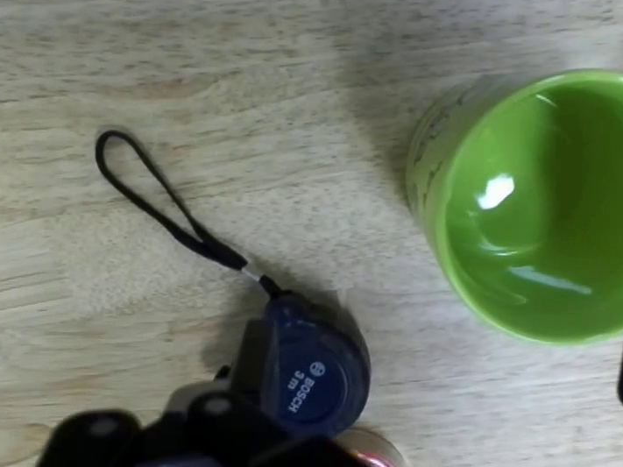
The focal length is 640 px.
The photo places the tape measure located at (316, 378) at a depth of 28 cm.
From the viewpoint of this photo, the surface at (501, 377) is 31 cm away.
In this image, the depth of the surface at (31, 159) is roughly 29 cm.
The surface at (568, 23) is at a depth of 27 cm.
